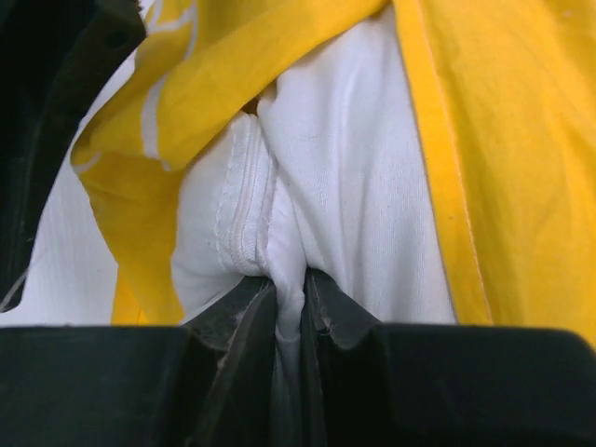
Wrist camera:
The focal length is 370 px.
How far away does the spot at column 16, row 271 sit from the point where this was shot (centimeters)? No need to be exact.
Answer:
13 cm or so.
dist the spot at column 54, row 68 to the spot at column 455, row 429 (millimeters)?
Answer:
Around 136 mm.
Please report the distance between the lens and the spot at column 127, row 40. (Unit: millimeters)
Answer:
It's about 121 mm away.
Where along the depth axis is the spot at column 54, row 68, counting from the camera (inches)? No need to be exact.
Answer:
4 in.
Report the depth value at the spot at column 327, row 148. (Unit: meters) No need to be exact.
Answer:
That's 0.12 m.
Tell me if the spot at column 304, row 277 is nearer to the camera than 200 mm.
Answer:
Yes
